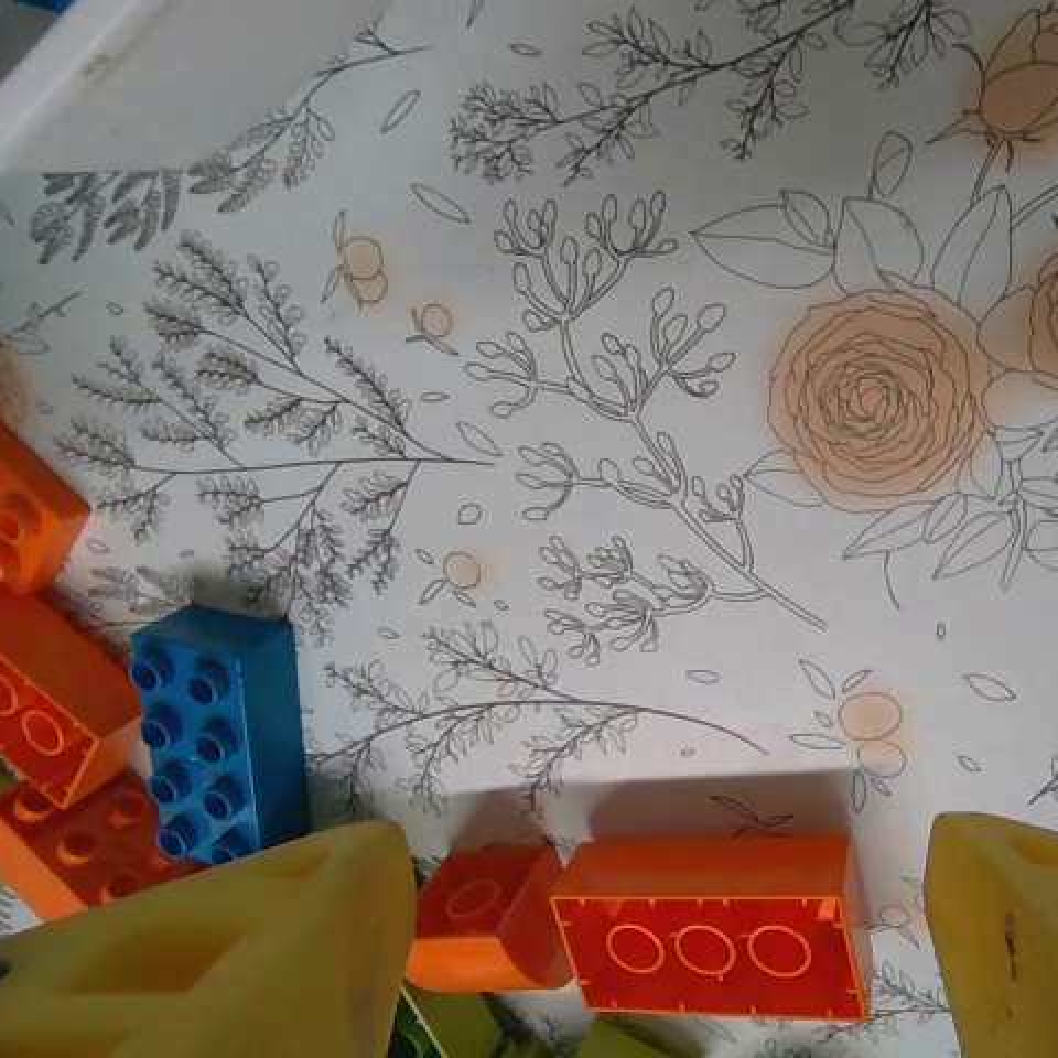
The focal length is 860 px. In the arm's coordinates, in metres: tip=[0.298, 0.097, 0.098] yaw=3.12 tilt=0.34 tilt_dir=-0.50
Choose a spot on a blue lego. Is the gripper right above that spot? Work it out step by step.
Blue lego: at (214, 671)
Where the gripper would land: (793, 588)
Gap right in the image ≈ -0.129 m
Gap up in the image ≈ -0.025 m
Image right, in the arm's axes = (cos(yaw), sin(yaw)) = (cos(3.12), sin(3.12)) = (-1.000, 0.022)
Image up, in the arm's axes = (-sin(yaw), cos(yaw)) = (-0.022, -1.000)
Move = gap right × image right + gap up × image up = -0.129 × (-1.000, 0.022) + (-0.025) × (-0.022, -1.000) = (0.130, 0.022) m
New position = tip + move = (0.298, 0.097) + (0.130, 0.022) = (0.428, 0.119) m
Distance to move = √(0.130² + 0.022²) = 0.132 m
Lined up (within 0.02 m)? 0.132 ≥ 0.02, so no
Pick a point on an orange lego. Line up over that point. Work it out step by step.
Orange lego: at (728, 926)
Where the gripper would land: (793, 588)
Gap right in the image ≈ -0.009 m
Gap up in the image ≈ -0.068 m
Image right, in the arm's axes = (cos(yaw), sin(yaw)) = (cos(3.12), sin(3.12)) = (-1.000, 0.022)
Image up, in the arm's axes = (-sin(yaw), cos(yaw)) = (-0.022, -1.000)
Move = gap right × image right + gap up × image up = -0.009 × (-1.000, 0.022) + (-0.068) × (-0.022, -1.000) = (0.010, 0.068) m
New position = tip + move = (0.298, 0.097) + (0.010, 0.068) = (0.308, 0.165) m
Distance to move = √(0.010² + 0.068²) = 0.069 m
Lined up before the move (within 0.02 m)? 0.069 ≥ 0.02, so no
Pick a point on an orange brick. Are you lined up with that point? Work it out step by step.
Orange brick: at (47, 699)
Where the gripper would land: (793, 588)
Gap right in the image ≈ -0.182 m
Gap up in the image ≈ -0.039 m
Image right, in the arm's axes = (cos(yaw), sin(yaw)) = (cos(3.12), sin(3.12)) = (-1.000, 0.022)
Image up, in the arm's axes = (-sin(yaw), cos(yaw)) = (-0.022, -1.000)
Move = gap right × image right + gap up × image up = -0.182 × (-1.000, 0.022) + (-0.039) × (-0.022, -1.000) = (0.183, 0.035) m
New position = tip + move = (0.298, 0.097) + (0.183, 0.035) = (0.481, 0.132) m
Distance to move = √(0.183² + 0.035²) = 0.186 m
Lined up (within 0.02 m)? 0.186 ≥ 0.02, so no
